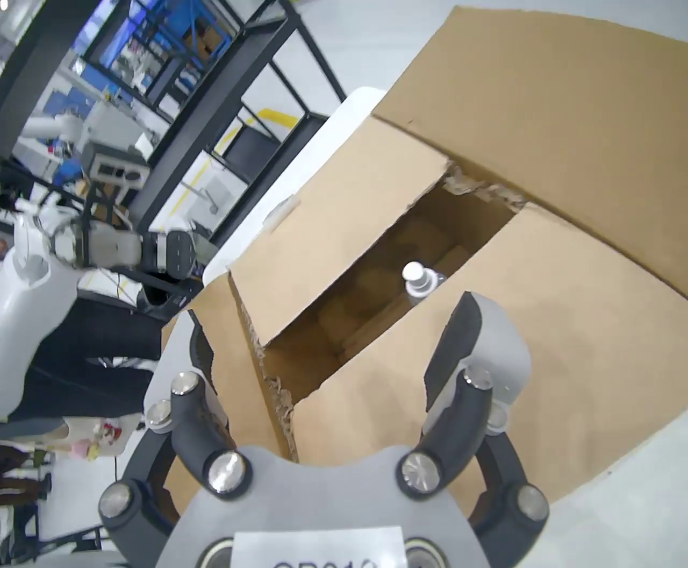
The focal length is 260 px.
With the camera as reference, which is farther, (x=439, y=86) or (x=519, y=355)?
(x=439, y=86)

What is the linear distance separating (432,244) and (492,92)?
0.18 m

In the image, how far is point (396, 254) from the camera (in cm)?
34.7

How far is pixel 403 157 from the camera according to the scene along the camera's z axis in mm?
212

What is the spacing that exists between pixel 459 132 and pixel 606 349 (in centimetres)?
16.6

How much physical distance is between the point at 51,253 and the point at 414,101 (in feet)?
1.48

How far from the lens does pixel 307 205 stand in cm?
26.1

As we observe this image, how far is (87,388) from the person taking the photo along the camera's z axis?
68.7 cm

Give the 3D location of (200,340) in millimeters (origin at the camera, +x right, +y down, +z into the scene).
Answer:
(-51, 21, 98)

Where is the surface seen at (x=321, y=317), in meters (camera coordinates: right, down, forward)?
(-0.023, 0.050, 0.386)

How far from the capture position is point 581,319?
0.402ft

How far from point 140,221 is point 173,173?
13.9 cm

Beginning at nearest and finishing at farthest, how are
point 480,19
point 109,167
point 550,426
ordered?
point 550,426 < point 480,19 < point 109,167

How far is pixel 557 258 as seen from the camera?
13.5cm

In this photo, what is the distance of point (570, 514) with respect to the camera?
0.20 meters

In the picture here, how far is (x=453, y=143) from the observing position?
18.8 centimetres

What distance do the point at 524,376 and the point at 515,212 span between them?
0.12 meters

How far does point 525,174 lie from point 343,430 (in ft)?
0.66

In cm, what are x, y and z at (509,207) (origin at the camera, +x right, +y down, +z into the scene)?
(10.9, -4.8, 15.8)

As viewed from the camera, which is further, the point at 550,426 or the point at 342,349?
the point at 342,349

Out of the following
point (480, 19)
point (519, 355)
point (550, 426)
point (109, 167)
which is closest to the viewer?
point (519, 355)

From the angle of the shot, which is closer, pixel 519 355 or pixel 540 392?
pixel 519 355

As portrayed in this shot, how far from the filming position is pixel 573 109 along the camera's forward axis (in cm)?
14.2
